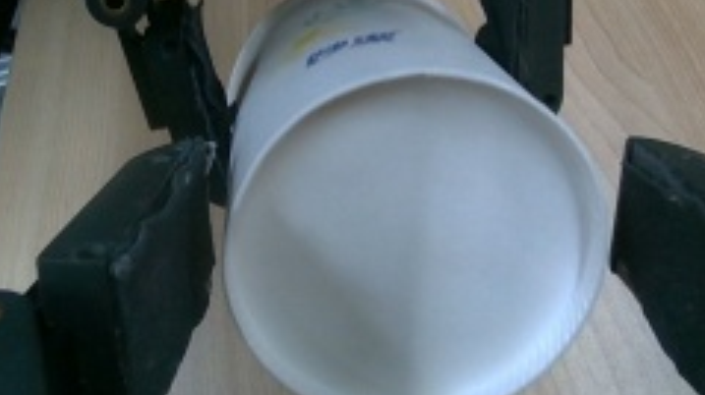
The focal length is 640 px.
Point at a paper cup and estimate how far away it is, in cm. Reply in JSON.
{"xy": [417, 234], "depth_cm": 8.8}
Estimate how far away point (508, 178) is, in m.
0.087
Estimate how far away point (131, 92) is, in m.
0.274
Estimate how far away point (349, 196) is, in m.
0.086
